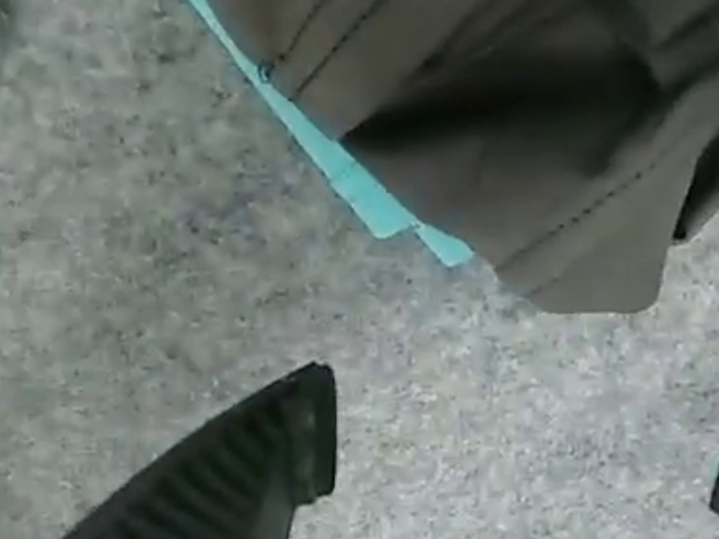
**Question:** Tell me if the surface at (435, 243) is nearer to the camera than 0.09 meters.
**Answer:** No

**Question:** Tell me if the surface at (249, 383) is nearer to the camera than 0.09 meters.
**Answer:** No

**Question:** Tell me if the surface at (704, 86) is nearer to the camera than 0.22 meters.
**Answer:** Yes

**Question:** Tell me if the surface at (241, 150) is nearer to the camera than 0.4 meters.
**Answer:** Yes

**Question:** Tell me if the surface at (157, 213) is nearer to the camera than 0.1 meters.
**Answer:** No

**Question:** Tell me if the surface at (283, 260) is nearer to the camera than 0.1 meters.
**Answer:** No

